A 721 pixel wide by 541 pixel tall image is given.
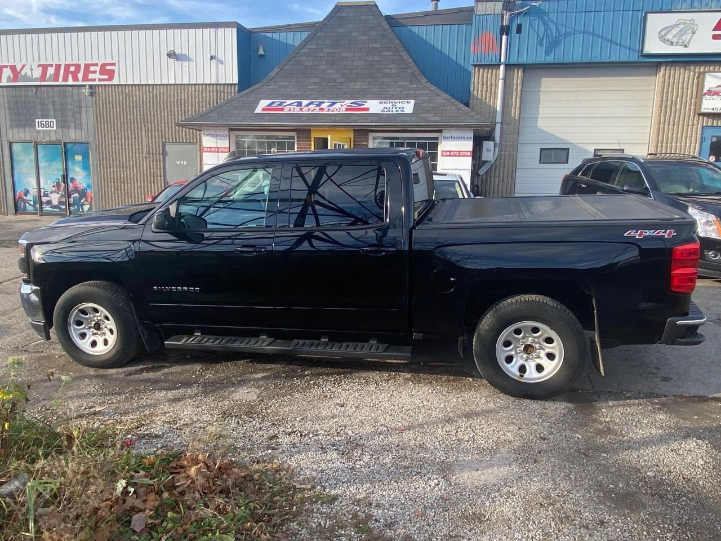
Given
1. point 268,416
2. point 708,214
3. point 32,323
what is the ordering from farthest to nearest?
point 708,214 → point 32,323 → point 268,416

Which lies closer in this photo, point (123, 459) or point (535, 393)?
point (123, 459)

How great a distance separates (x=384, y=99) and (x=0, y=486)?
12.9 metres

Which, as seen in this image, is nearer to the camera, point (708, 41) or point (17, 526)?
point (17, 526)

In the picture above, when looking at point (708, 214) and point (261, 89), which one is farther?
point (261, 89)

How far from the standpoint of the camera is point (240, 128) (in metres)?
14.4

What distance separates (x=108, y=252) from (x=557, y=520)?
13.2 feet

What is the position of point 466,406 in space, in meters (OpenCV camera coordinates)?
(0.81, 1.04, 4.32)

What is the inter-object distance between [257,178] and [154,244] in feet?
3.40

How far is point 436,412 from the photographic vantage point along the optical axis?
420cm

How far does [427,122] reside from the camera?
1321 centimetres

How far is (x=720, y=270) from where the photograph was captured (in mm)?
7691

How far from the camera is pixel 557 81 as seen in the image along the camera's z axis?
14914 millimetres

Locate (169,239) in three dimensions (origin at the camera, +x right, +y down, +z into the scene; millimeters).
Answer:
(-1607, -259, 4738)

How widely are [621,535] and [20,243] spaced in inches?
212

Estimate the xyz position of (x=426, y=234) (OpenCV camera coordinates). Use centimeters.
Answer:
(51, -28, 436)

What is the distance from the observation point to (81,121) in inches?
690

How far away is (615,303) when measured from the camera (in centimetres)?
417

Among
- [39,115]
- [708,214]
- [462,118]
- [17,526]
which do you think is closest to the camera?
[17,526]

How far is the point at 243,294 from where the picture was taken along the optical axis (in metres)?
4.71

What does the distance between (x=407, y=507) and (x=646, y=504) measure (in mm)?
1303

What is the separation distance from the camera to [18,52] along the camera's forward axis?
1748cm

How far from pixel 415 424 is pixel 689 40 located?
46.8ft
